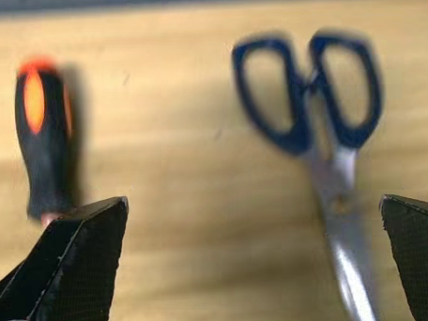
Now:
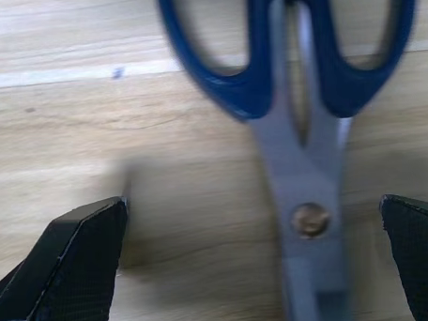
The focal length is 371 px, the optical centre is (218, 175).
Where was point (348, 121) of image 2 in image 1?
[354, 153]
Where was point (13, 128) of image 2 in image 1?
[159, 164]
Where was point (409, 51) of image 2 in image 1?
[384, 118]
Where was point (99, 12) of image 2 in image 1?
[204, 103]
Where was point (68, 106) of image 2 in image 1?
[190, 152]
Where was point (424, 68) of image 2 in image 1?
[394, 127]
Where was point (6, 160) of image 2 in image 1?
[156, 182]
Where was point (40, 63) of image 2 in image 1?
[173, 130]
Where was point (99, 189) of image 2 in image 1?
[212, 196]
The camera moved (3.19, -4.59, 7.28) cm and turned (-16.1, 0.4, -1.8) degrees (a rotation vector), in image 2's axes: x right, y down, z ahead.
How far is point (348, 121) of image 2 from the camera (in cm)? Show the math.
Match in image 1: (354, 153)
Lens distortion: small
Corrected for the turn = (354, 153) rotated by (16.1, -0.4, 1.8) degrees = (361, 49)
Parallax in y = 49 - 121 = -72 px
Pixels from centre = 49 - 175 = -126 px
Depth = (focal length * move down - pixels from centre * move ahead) / parallax = (371 * (-4.59) - (-126) * 7.28) / (-72) = (-1702.89 - (-917.28)) / (-72) = -785.61 / (-72) = 10.9 cm
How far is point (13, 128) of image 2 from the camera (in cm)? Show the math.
Match in image 1: (159, 164)
Lens distortion: small
Corrected for the turn = (159, 164) rotated by (16.1, -0.4, 1.8) degrees = (155, 54)
Parallax in x = 155 - 13 = 142 px
Pixels from centre = 155 - 218 = -63 px
Depth = (focal length * move right - pixels from centre * move ahead) / parallax = (371 * 3.19 - (-63) * 7.28) / 142 = (1183.49 - (-458.64)) / 142 = 1642.13 / 142 = 11.6 cm
